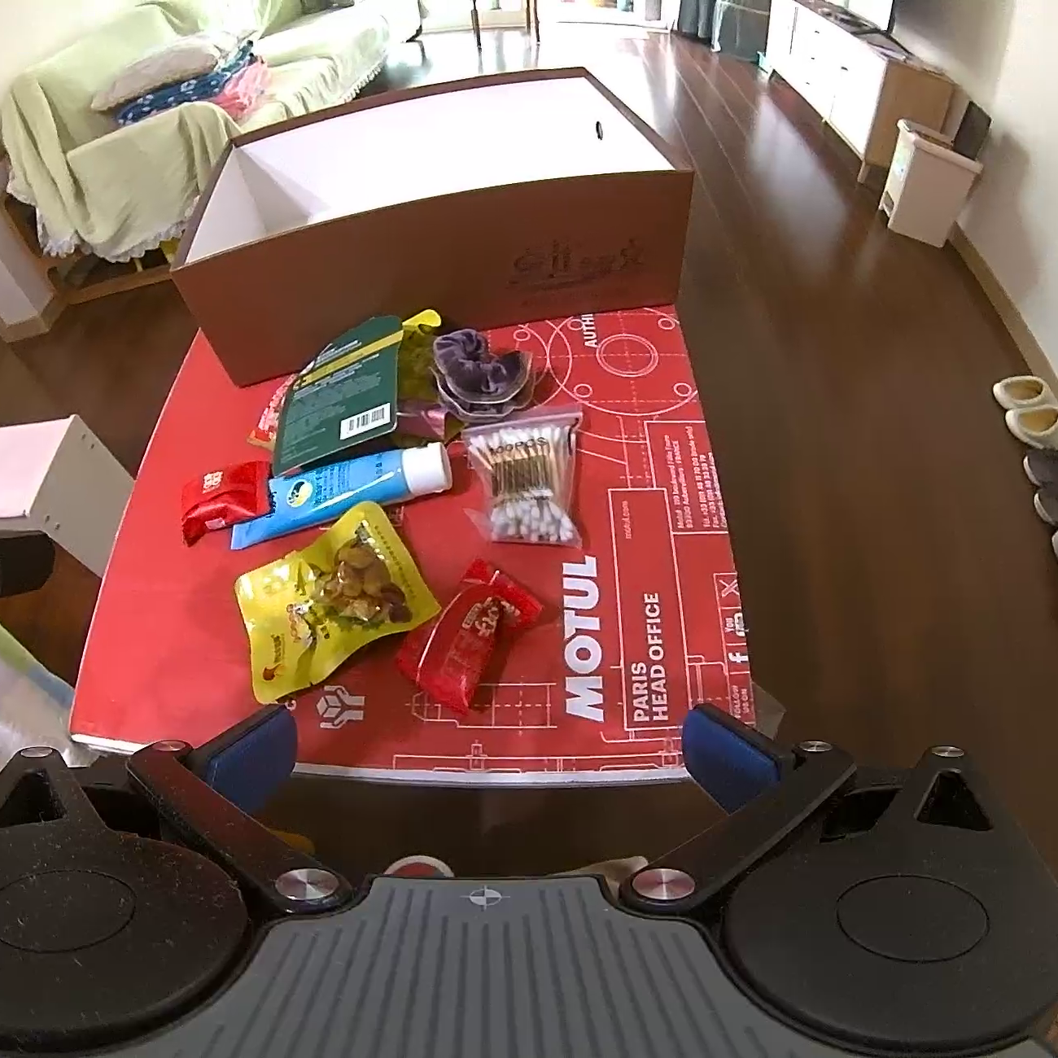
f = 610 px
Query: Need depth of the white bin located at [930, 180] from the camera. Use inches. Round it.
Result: About 49 in from the camera.
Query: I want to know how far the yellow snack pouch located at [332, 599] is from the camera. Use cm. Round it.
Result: Close to 31 cm.
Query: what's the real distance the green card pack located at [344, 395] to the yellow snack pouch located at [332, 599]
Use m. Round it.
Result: Around 0.12 m, point to point.
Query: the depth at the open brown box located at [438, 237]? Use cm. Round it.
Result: Roughly 34 cm from the viewpoint.
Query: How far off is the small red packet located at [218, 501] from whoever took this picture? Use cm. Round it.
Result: Roughly 35 cm from the viewpoint.
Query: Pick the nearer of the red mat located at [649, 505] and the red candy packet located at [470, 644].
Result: That would be the red candy packet.
